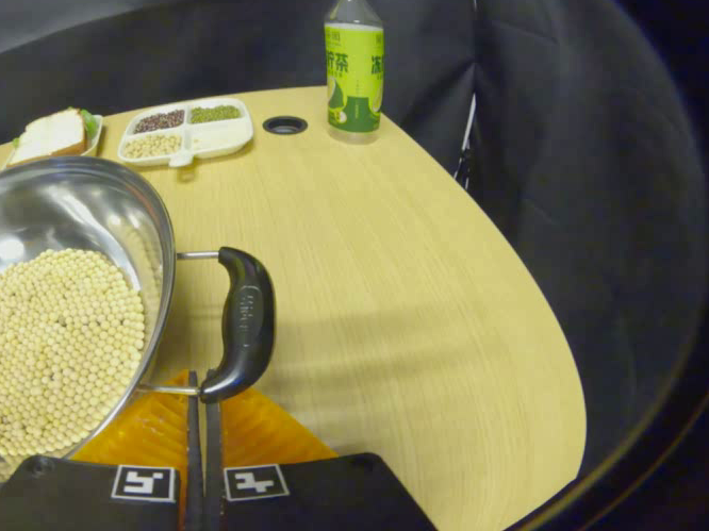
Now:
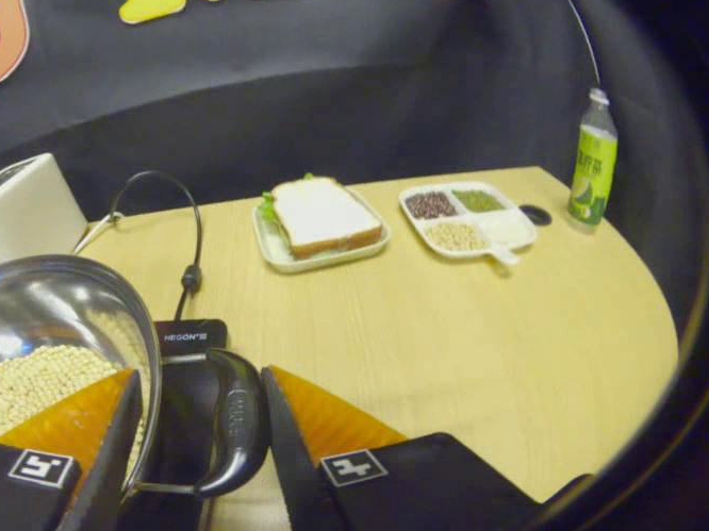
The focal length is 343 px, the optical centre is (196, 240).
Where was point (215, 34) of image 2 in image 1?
[17, 6]
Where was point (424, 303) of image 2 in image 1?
hidden
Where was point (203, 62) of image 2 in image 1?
[6, 29]
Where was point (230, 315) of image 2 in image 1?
out of view
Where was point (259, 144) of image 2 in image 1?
[52, 90]
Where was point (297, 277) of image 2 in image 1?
hidden
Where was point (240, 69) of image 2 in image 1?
[32, 30]
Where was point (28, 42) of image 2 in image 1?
out of view
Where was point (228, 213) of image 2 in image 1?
[8, 150]
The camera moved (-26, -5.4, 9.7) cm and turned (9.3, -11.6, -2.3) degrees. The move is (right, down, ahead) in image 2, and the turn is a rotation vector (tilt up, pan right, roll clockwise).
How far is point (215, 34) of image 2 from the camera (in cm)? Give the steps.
Match in image 1: (17, 6)
Lens distortion: too large to triangulate
Estimated depth ≈ 47.9 cm
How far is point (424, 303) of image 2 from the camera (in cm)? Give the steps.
Match in image 1: hidden, so can't triangulate
Estimated depth ≈ 26.3 cm
